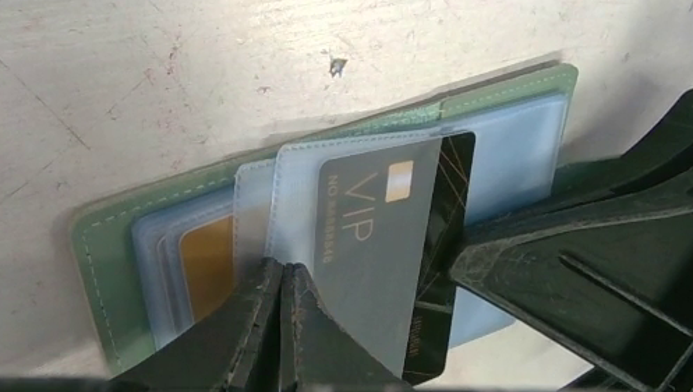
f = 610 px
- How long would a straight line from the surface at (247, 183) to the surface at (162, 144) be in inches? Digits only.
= 0.9
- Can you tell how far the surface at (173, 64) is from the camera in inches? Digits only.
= 4.7
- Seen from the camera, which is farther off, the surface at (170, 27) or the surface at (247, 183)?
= surface at (247, 183)
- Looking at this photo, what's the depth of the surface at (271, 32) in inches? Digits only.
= 5.1
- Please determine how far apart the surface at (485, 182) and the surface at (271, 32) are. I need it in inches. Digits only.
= 3.6
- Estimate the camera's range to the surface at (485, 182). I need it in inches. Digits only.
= 7.5
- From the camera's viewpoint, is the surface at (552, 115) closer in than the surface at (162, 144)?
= no
